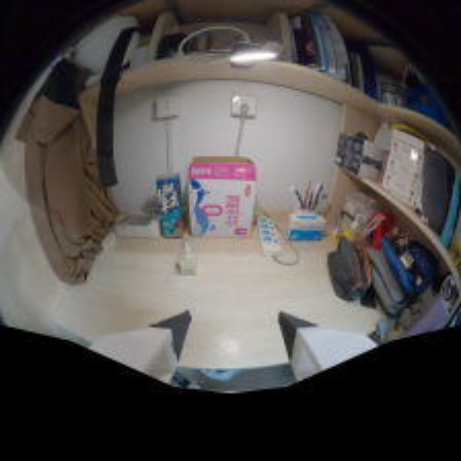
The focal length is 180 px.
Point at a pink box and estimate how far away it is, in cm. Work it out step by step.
Pixel: (223, 196)
Edges: (188, 197), (254, 197)
Size in the image = 254 - 188 = 66 px
Physical size ≈ 22.0 cm
Depth = focal length × physical size / size in the image = 180 × 22.0 / 66 = 60.0 cm
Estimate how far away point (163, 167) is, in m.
0.686
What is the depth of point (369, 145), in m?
0.395
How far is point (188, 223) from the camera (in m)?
0.751
